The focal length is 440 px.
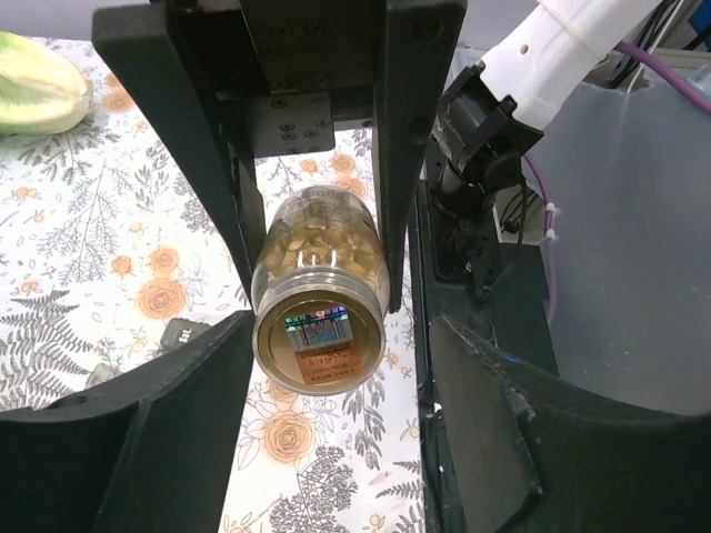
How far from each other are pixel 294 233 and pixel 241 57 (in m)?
0.061

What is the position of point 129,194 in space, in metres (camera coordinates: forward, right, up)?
(0.454, -0.228, 0.079)

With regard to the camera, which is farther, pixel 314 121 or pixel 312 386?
pixel 314 121

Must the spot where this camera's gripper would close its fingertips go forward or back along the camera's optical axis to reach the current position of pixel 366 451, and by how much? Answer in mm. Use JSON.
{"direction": "forward", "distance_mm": 199}

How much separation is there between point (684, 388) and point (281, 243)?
1.413 feet

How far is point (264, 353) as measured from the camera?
5.11 inches

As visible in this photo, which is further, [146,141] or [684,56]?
[684,56]

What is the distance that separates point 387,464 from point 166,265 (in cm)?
27.0

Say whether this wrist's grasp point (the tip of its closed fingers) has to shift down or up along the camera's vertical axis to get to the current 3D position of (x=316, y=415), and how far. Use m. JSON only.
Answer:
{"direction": "down", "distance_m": 0.102}

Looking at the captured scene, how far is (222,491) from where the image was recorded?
11.4cm

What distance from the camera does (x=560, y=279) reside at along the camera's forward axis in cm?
44.7

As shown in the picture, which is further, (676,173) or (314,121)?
(676,173)

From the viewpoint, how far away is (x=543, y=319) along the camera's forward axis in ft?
1.373

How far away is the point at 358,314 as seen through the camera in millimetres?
125

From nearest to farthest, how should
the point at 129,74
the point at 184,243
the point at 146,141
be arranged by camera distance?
the point at 129,74 → the point at 184,243 → the point at 146,141

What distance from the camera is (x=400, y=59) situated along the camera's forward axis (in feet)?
0.406

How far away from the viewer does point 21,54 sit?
429 mm

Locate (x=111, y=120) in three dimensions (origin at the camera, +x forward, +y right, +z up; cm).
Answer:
(50.5, -27.5, 17.6)

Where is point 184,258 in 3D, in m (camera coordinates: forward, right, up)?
(0.423, -0.157, 0.012)

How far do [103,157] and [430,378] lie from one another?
41.8 centimetres

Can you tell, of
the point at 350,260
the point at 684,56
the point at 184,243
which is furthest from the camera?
the point at 684,56

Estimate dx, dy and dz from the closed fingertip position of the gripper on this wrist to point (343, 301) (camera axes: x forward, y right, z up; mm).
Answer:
(-26, 1, 9)

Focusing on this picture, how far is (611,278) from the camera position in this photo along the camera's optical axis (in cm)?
45.2

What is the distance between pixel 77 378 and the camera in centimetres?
35.9

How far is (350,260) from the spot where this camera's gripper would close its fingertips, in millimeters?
22

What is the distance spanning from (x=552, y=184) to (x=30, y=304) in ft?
1.824

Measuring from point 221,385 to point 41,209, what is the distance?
0.438 m
